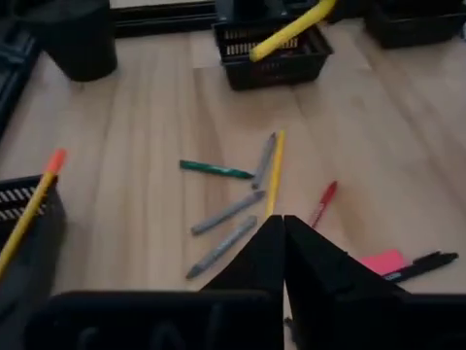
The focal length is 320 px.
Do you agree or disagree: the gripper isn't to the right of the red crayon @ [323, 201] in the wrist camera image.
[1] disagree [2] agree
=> [2]
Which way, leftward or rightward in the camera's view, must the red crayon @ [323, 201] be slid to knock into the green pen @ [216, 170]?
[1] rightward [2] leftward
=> [2]
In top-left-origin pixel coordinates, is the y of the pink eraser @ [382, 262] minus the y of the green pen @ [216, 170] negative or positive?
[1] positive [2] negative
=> [1]
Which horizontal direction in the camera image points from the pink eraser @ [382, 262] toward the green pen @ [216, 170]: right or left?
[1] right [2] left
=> [2]
